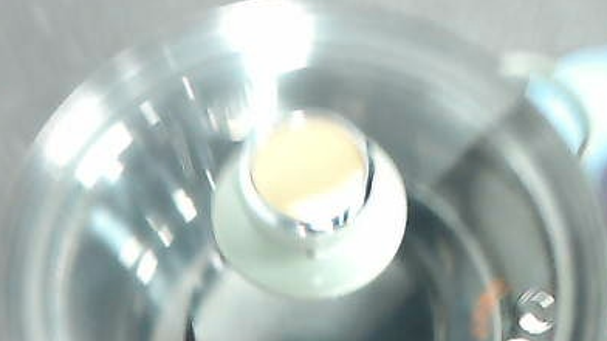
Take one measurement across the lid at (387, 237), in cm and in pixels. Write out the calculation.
Actual size: about 23.7 cm
Endpoints: (6, 266), (601, 221)
Apparent size = sqrt((601 - 6)^2 + (266 - 221)^2) = 597 px
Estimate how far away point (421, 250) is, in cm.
38.9
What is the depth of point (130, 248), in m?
0.323
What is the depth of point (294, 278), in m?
0.242
